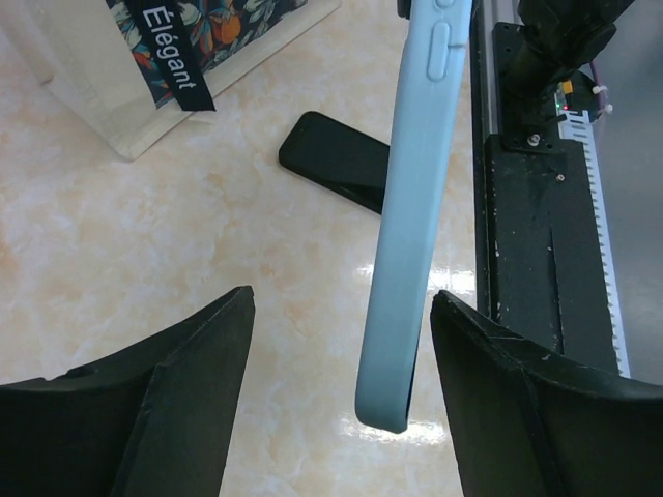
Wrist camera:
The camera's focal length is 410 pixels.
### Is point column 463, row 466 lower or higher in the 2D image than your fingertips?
lower

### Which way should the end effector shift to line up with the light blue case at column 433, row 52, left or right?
right

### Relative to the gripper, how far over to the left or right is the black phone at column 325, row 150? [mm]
left 15

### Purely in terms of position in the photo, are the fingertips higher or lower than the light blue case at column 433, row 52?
lower

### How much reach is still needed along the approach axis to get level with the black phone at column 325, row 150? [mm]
276

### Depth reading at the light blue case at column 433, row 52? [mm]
80

